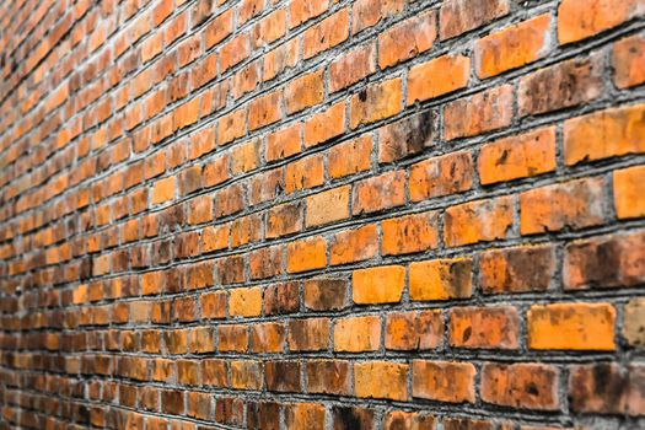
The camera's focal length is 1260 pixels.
Query: How much further from the camera does the point at (x=374, y=136) appear to be than the sharp focused brick at (x=571, y=327)? Reply in plain English.
Result: 0.52m, approximately.
Query: distance the point at (x=505, y=184) and the sharp focused brick at (x=571, y=327)
Reply in plain English.
Result: Just about 0.32m.
Query: Report the point-to-point distance between the point at (x=436, y=268) and the point at (x=374, y=136). Reply in plain English.
Result: I'd say 0.37m.
Query: distance from camera to the point at (x=505, y=184)? Reply in plain English.
Result: 2.44m, roughly.
Query: Check whether the distance from the camera to the point at (x=602, y=119) exceeds 1m. Return a boolean.
Result: True
Query: The point at (x=436, y=268) — depth? Reply in plain English.
Result: 2.59m or so.
